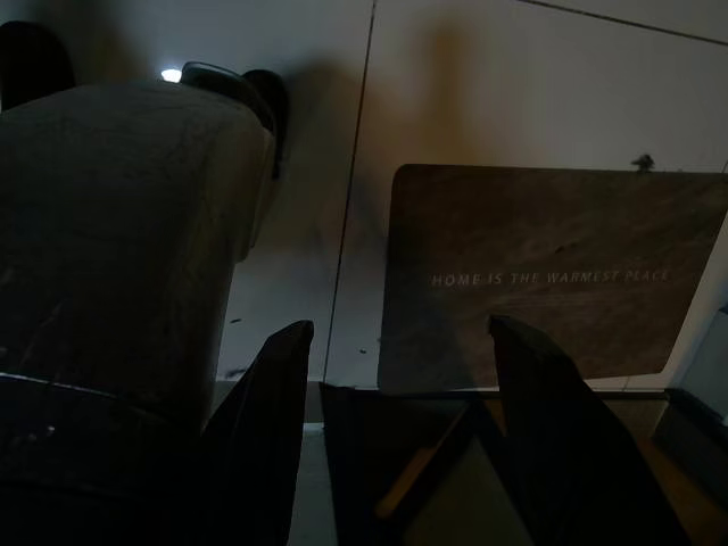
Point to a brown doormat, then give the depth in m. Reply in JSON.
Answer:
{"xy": [545, 267], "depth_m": 0.689}

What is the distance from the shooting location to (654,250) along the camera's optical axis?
2.314 ft

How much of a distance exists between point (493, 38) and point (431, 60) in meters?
0.079

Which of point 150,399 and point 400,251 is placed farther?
point 400,251

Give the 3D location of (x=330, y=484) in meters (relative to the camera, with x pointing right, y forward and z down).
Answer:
(-0.044, 0.557, 0.266)

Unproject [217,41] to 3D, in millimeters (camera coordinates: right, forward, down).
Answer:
(-167, 514, -252)

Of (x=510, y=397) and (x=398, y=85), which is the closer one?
(x=510, y=397)

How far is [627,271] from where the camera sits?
712mm

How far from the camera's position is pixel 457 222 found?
0.642 meters

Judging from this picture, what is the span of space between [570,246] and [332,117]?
0.394 meters

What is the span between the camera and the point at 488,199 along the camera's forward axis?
63.7 centimetres

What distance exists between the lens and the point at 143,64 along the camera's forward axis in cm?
51.1

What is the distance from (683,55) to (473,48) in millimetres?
284

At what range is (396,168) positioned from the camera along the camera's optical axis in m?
0.602

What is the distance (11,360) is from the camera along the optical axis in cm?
7.2

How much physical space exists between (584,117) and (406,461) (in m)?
0.597

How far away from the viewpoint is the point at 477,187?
62.7 centimetres

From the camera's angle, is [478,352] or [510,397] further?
[478,352]
